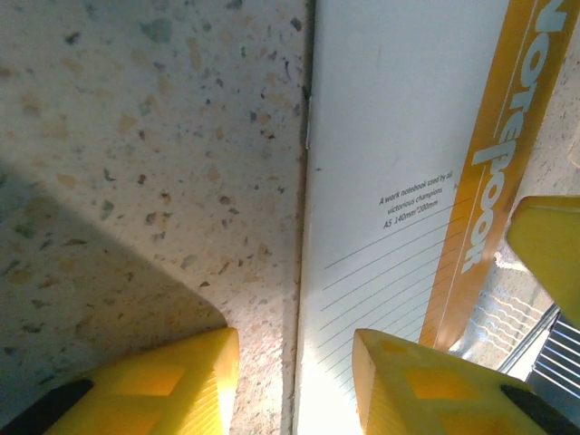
Judging by eye, point (317, 309) is 11cm from the camera.
Between point (564, 277) and point (327, 77), the one that lies farther from the camera is point (564, 277).
Along the camera's viewing axis, point (227, 146) is 7cm out.
